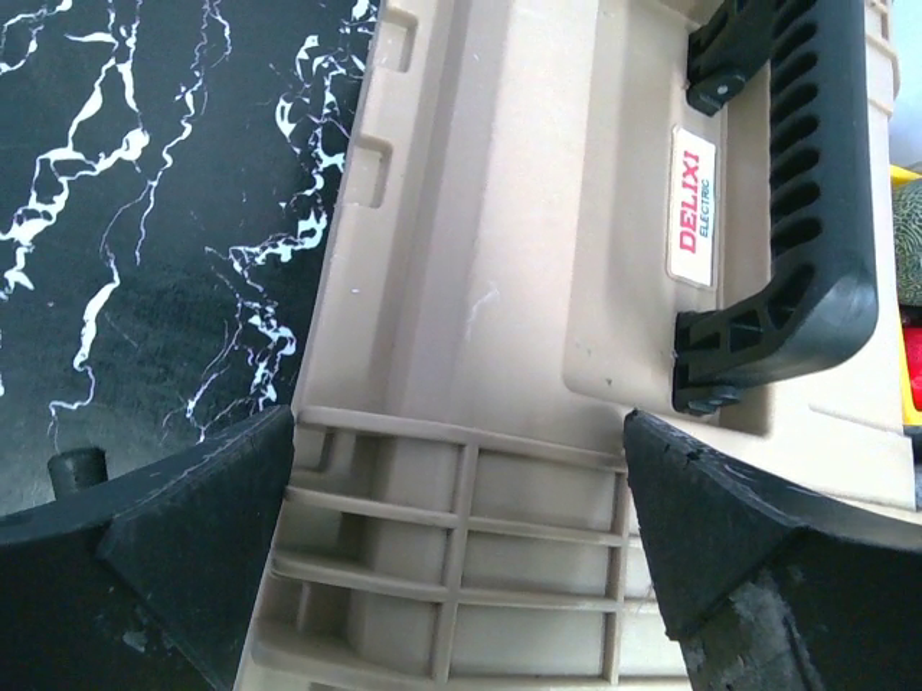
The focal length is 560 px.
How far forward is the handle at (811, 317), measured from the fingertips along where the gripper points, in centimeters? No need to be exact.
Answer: About 1 cm, forward only.
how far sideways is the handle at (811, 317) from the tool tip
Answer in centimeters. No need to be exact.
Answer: I'd say 9 cm right.
